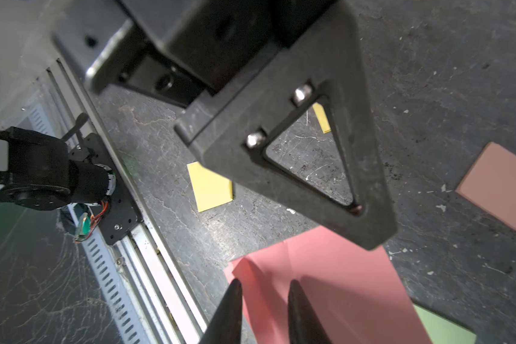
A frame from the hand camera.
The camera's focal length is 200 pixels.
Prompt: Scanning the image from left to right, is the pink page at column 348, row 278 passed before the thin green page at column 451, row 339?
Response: Yes.

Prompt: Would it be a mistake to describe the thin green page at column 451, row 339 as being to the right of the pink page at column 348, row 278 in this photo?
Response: No.

